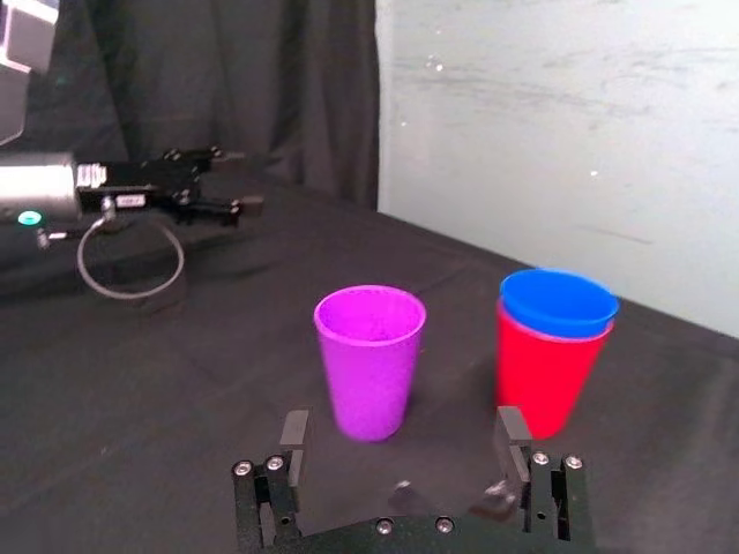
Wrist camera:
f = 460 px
need width of the purple cup
Answer in meters.
Approximately 0.055 m.
How long would the purple cup be if I held it up to a ruler, in meters?
Approximately 0.095 m.
